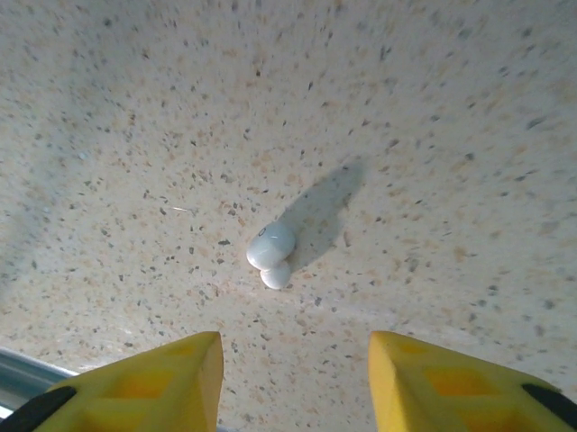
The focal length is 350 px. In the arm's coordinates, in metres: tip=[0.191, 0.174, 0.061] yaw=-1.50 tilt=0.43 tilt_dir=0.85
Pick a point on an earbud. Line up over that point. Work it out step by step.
Earbud: pixel (270, 246)
Going straight down, the gripper lands at: (335, 284)
Offset right in the image ≈ -0.022 m
Offset up in the image ≈ 0.018 m
Image right, in the arm's axes = (cos(yaw), sin(yaw)) = (cos(-1.50), sin(-1.50)) = (0.071, -0.997)
Image up, in the arm's axes = (-sin(yaw), cos(yaw)) = (0.997, 0.071)
Move = offset right × image right + offset up × image up = -0.022 × (0.071, -0.997) + 0.018 × (0.997, 0.071) = (0.016, 0.023) m
Goal = tip + move = (0.191, 0.174) + (0.016, 0.023) = (0.207, 0.197) m
Length of the move = √(0.016² + 0.023²) = 0.028 m
Lined up already (within 0.02 m)? 0.028 ≥ 0.02, so no
